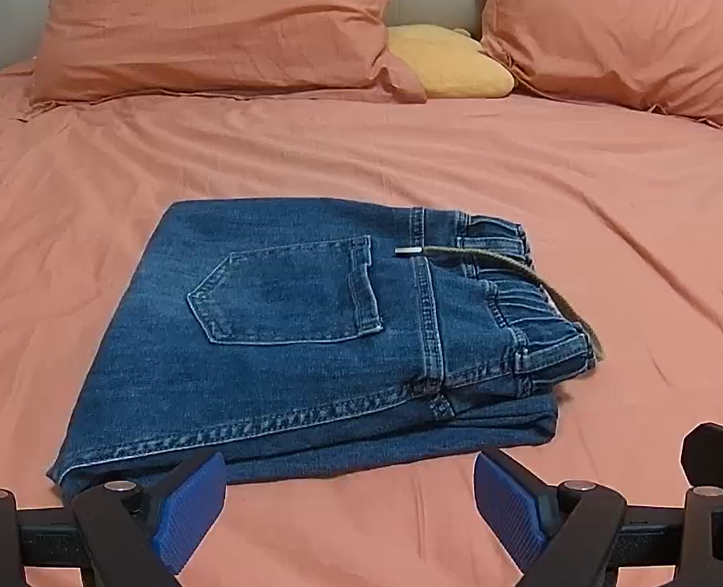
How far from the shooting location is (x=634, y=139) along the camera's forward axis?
83.7 centimetres

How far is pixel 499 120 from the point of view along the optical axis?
0.862m

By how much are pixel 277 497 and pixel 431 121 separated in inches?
25.25

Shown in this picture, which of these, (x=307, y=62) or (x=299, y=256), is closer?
(x=299, y=256)

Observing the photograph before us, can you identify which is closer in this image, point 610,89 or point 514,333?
point 514,333

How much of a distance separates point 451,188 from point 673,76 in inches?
22.51

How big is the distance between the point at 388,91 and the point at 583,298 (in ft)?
1.713

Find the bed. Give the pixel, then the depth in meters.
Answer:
(702,295), 0.542 meters

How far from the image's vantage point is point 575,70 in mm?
920

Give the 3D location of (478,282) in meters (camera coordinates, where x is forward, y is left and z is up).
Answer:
(0.432, -0.087, 0.009)

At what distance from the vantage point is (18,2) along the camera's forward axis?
105.6 centimetres

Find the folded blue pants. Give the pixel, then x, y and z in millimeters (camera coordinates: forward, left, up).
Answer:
(314, 343), at (395, 32, -34)

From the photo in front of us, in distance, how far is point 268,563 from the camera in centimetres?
31.9

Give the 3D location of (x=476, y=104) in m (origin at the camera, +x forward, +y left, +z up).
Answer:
(0.905, -0.188, 0.308)

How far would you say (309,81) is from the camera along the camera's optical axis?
0.903 meters

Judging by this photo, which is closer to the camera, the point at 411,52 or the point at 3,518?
the point at 3,518

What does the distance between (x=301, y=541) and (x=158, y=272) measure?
259 millimetres

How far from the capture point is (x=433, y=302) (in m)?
0.414

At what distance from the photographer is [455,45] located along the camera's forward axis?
963 millimetres
